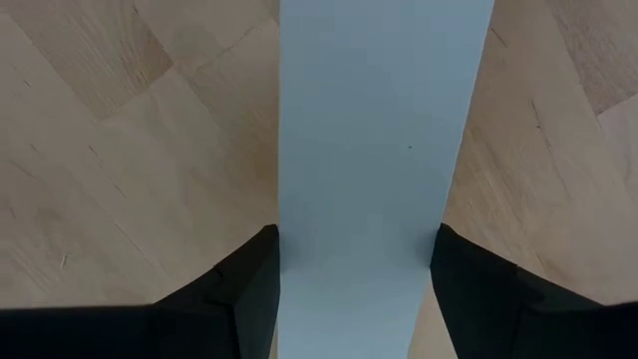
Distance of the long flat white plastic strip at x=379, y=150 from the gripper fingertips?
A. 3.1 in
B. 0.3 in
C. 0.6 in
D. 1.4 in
D. 1.4 in
